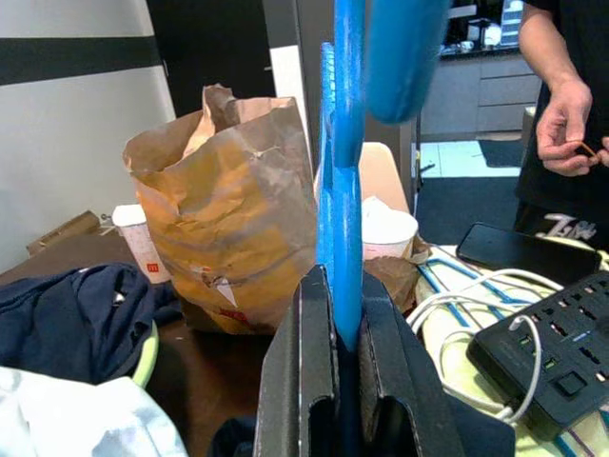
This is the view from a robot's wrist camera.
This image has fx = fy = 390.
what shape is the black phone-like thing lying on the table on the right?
it's a flat rectangle with rounded corners.

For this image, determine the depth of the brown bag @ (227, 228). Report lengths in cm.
36.0 cm.

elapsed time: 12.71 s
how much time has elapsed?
12.71 seconds

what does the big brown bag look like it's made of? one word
paper

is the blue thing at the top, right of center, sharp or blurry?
blurry, out of focus

